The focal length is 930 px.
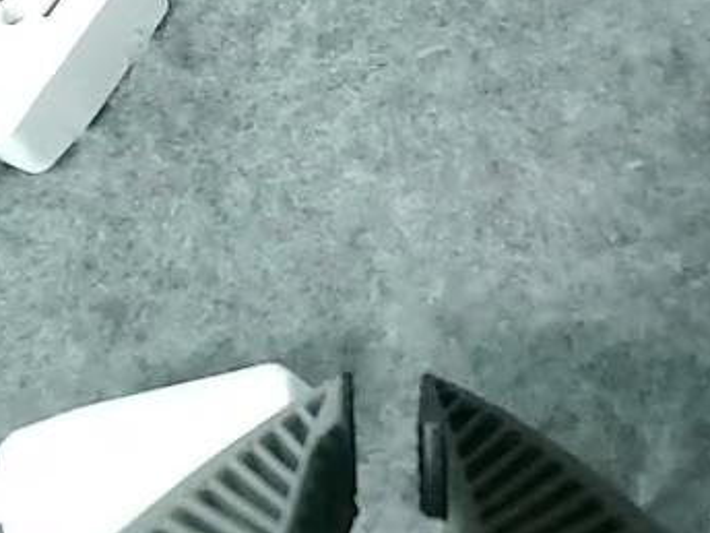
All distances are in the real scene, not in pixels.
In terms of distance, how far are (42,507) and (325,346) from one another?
0.183ft

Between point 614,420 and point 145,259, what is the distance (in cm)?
9.8

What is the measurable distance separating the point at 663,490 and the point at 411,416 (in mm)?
47

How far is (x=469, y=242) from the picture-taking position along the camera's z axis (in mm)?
182

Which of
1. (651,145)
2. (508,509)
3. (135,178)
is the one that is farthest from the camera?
(135,178)

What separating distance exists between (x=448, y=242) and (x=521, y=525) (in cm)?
9.1

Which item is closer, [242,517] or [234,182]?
[242,517]

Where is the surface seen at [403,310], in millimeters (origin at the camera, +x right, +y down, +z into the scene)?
(9, 9, 181)

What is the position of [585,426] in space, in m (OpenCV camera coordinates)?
(0.042, 0.029, 0.167)

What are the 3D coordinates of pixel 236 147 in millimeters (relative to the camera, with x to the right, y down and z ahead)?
(-25, -25, 198)

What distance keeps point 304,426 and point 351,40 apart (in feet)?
0.350

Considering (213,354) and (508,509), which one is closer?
(508,509)

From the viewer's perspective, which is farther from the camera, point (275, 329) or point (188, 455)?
point (275, 329)

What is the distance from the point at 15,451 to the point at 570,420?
3.71 inches

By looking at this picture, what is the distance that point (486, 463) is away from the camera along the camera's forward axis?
0.110 metres

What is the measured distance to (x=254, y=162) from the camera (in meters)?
0.196

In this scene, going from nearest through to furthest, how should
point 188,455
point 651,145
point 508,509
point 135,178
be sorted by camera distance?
point 508,509 < point 188,455 < point 651,145 < point 135,178

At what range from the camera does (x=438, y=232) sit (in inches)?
7.24

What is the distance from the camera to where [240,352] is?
0.185 meters

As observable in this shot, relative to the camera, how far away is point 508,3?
0.644 ft

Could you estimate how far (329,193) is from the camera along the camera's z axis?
0.626ft

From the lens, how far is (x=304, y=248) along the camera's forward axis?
0.188 meters

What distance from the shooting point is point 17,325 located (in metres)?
0.196
